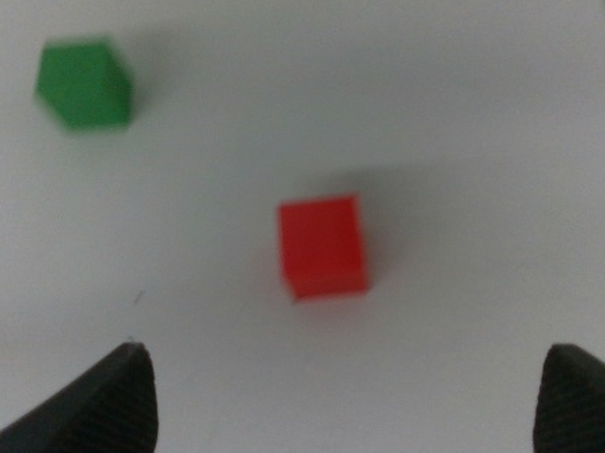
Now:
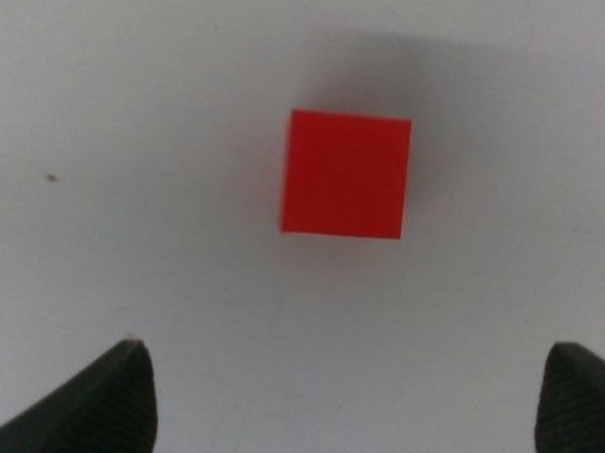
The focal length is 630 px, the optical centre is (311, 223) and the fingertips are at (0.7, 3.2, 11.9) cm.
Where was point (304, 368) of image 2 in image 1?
[332, 405]
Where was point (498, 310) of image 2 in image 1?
[478, 335]
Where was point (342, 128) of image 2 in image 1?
[310, 207]
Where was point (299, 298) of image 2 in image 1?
[316, 350]
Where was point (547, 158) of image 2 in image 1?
[480, 223]
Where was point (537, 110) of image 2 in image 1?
[462, 195]
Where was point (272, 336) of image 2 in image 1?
[302, 382]
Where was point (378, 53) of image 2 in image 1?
[340, 181]
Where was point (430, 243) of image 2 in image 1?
[408, 293]
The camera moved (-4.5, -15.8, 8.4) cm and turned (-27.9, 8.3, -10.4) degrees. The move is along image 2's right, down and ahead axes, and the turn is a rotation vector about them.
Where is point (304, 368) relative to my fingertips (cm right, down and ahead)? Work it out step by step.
Match in image 1: (332, 405)
Lens distortion: small
Corrected for the turn = (332, 405) rotated by (27.9, -8.3, 10.4) degrees = (235, 85)
Disparity in y = 85 - 368 = -283 px
Pixels from centre = 85 - 223 = -138 px
Depth = (focal length · move down - pixels from centre · move ahead) / disparity = (630 · (-15.8) - (-138) · 8.4) / (-283) = (-9954 - (-1159.2)) / (-283) = -8794.8 / (-283) = 31.1 cm
Right of the camera = (x - centre x) · depth / focal length = (304 - 311) · 31.1 / 630 = -0.3 cm
Down from the camera = (y - centre y) · depth / focal length = (368 - 223) · 31.1 / 630 = 7.2 cm
From the fingertips = (right, down, depth) - fingertips = (-0.3, 7.2, 31.1) - (0.7, 3.2, 11.9) = (-1.0, 4.0, 19.2) cm
Would closing now pinch that exact spot? no
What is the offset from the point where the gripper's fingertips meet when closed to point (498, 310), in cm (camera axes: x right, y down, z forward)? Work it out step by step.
Match in image 1: (478, 335)
Lens distortion: small
Corrected for the turn = (478, 335) rotated by (27.9, -8.3, 10.4) degrees = (390, 44)
Disparity in y = 44 - 310 = -266 px
Pixels from centre = 44 - 223 = -179 px
Depth = (focal length · move down - pixels from centre · move ahead) / disparity = (630 · (-15.8) - (-179) · 8.4) / (-266) = (-9954 - (-1503.6)) / (-266) = -8450.4 / (-266) = 31.8 cm
Right of the camera = (x - centre x) · depth / focal length = (498 - 311) · 31.8 / 630 = 9.4 cm
Down from the camera = (y - centre y) · depth / focal length = (310 - 223) · 31.8 / 630 = 4.4 cm
From the fingertips = (right, down, depth) - fingertips = (9.4, 4.4, 31.8) - (0.7, 3.2, 11.9) = (8.7, 1.2, 19.9) cm
Would closing now pinch that exact spot? no
